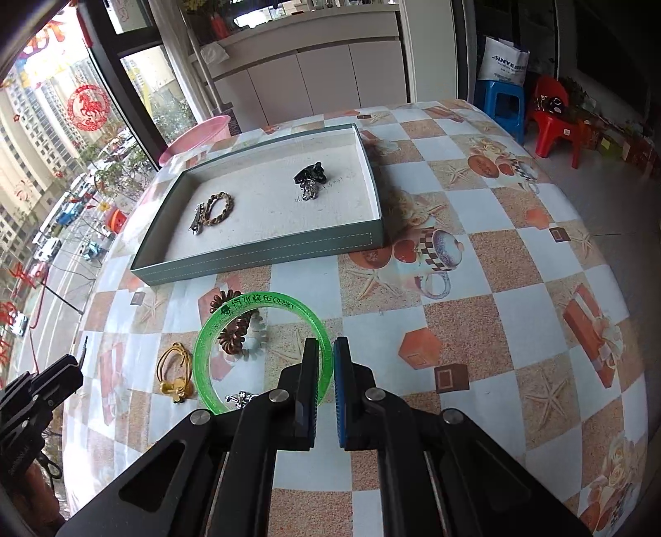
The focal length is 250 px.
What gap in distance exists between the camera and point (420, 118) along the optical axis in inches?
13.76

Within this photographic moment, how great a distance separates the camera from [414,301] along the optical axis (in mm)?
190

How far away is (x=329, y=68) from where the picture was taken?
1.031 m

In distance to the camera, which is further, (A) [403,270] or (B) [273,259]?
(B) [273,259]

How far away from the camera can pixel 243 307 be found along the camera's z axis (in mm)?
143

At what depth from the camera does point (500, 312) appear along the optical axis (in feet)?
0.545

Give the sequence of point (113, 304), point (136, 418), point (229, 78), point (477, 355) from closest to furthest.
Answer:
point (477, 355)
point (136, 418)
point (113, 304)
point (229, 78)

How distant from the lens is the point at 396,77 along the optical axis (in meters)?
1.050

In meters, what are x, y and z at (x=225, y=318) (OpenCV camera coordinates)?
(-0.056, 0.021, 0.138)

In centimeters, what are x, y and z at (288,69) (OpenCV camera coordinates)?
(-19.7, -117.7, 102.8)

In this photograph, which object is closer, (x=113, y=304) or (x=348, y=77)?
(x=113, y=304)

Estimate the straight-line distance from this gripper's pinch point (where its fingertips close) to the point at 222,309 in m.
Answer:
0.062

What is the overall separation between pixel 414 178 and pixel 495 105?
150.8 centimetres

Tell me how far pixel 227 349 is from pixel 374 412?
15.2 cm

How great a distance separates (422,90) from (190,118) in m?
1.409

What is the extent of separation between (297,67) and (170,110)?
0.779 metres

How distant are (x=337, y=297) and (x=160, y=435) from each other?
210 mm

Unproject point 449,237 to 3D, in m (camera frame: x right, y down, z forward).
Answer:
(0.117, -0.042, 0.214)

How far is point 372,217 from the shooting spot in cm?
24.5

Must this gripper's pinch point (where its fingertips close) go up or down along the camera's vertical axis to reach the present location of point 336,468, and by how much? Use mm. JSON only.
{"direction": "down", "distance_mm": 88}

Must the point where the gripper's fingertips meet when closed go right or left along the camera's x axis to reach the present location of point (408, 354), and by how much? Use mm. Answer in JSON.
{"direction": "right", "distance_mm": 60}

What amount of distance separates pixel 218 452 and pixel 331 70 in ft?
5.141

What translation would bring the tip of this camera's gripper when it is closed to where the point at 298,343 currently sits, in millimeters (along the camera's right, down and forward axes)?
(-21, 11, 64)

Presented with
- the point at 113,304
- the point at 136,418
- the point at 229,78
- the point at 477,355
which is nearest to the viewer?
the point at 477,355

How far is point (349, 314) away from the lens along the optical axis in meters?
0.197

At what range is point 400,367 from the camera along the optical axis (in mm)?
166

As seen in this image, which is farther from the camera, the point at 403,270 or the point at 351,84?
the point at 351,84
